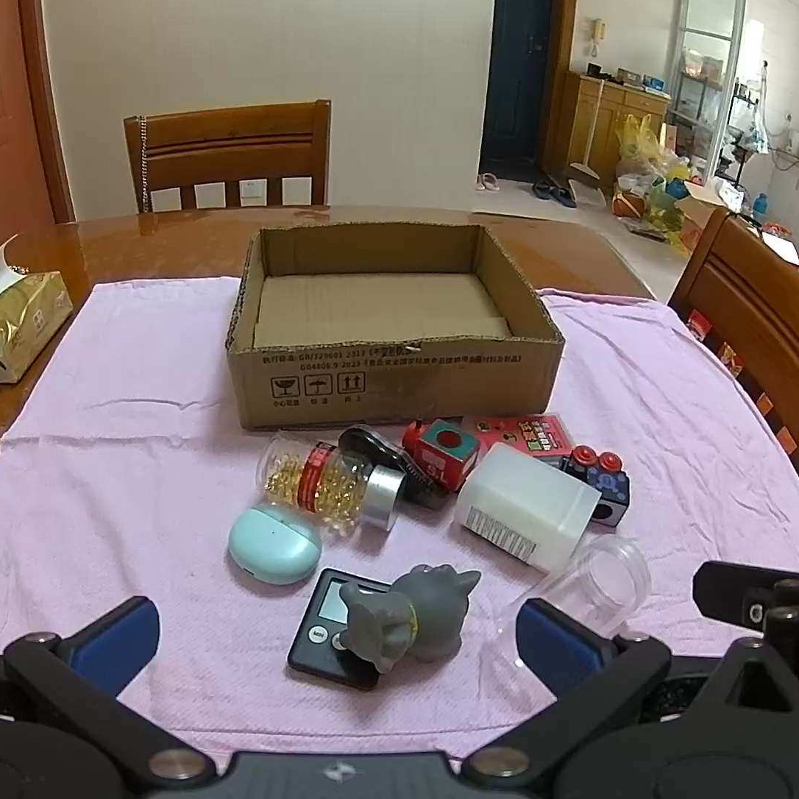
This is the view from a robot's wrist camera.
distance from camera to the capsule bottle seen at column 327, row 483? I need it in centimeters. 34.8 centimeters
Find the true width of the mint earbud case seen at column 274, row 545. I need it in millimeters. 59 millimeters
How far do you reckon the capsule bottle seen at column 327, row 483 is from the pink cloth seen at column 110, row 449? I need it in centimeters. 18.8 centimeters
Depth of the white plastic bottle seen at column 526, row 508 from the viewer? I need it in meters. 0.330 meters
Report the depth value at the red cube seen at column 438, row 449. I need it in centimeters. 35.3 centimeters
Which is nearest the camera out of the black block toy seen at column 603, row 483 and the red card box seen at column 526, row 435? the black block toy
